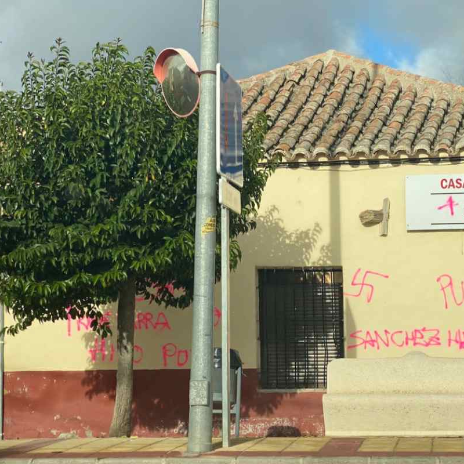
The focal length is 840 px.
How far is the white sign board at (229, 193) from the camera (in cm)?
893.0
